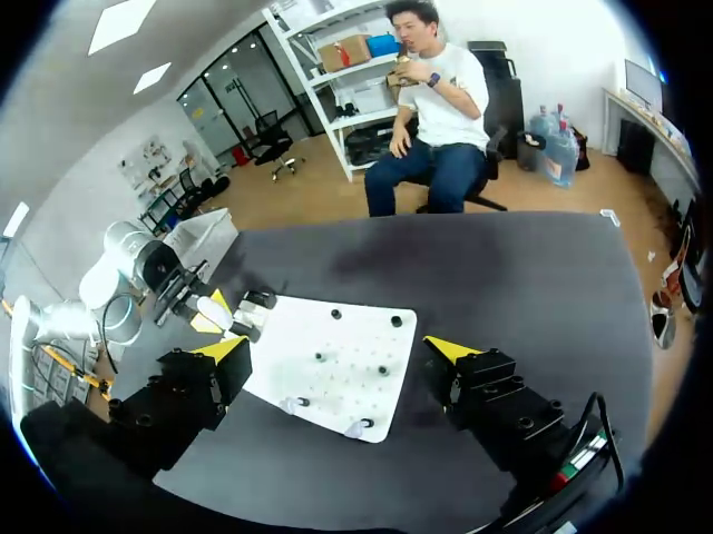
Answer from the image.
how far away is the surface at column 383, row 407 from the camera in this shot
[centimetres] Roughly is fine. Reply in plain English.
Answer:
Seen from the camera, the surface at column 383, row 407 lies at a depth of 21 centimetres.
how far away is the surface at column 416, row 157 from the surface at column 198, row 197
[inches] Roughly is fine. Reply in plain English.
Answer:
The segment joining the surface at column 198, row 197 and the surface at column 416, row 157 has a length of 133 inches.
